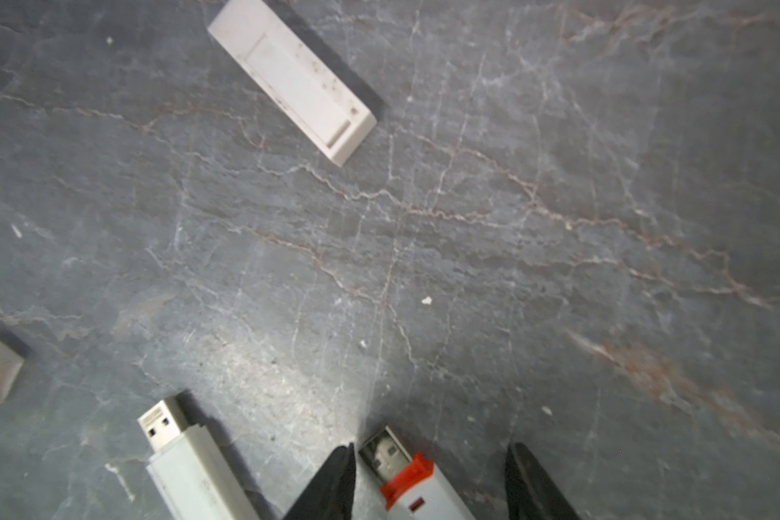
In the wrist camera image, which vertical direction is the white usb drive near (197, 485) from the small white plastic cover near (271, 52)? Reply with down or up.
Down.
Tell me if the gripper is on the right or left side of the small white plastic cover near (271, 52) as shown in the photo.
Right.
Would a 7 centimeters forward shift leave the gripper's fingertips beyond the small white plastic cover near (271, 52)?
Yes.
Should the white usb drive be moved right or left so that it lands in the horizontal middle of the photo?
Right.
